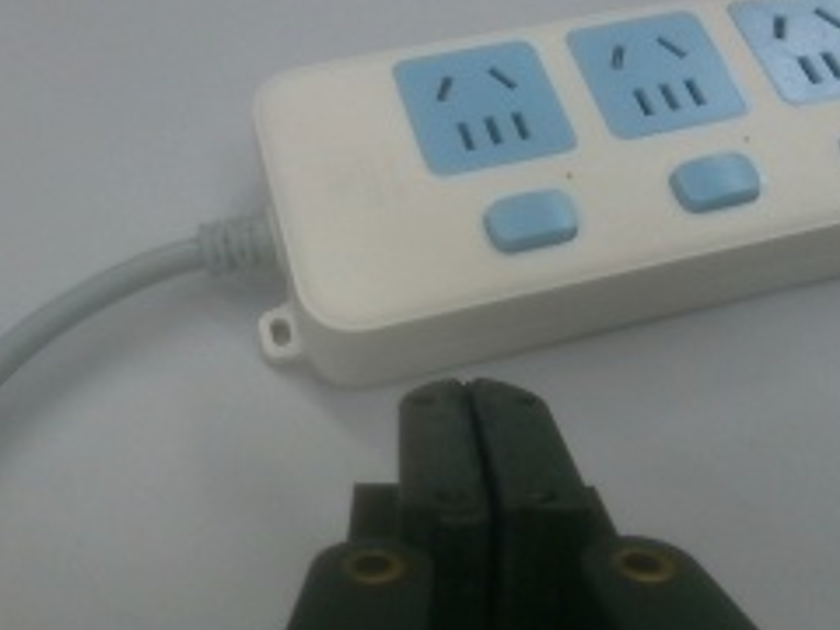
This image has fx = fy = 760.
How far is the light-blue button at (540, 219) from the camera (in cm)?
15.7
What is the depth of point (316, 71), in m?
0.174
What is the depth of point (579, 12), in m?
0.228
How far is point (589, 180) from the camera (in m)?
0.163
